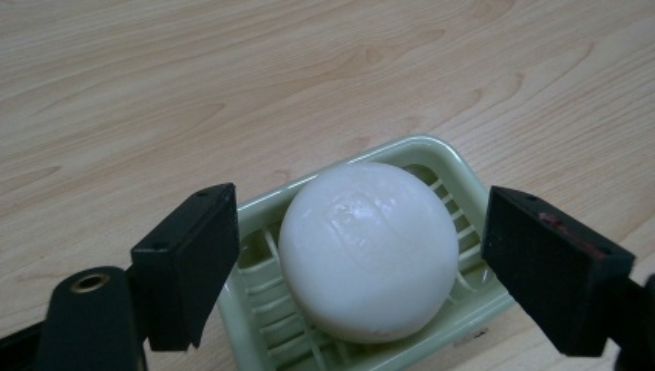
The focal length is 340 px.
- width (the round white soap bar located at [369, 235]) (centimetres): 6
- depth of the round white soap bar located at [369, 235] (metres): 0.12
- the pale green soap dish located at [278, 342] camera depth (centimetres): 13
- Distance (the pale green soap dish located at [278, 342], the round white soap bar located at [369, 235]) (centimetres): 6
